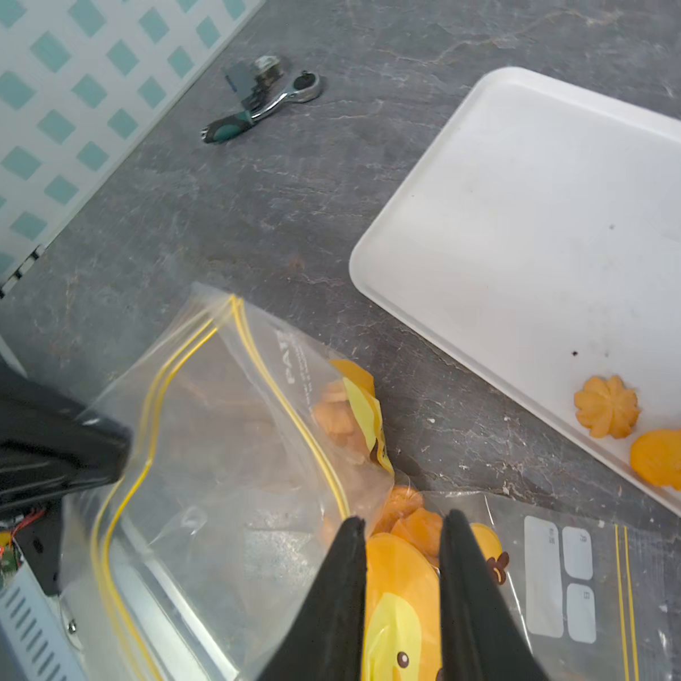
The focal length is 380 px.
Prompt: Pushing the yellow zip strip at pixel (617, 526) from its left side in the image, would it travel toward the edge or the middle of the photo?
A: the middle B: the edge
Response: B: the edge

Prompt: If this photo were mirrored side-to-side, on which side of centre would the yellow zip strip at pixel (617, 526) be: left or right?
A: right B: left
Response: B: left

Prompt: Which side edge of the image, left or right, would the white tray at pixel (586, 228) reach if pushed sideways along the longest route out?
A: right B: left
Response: B: left

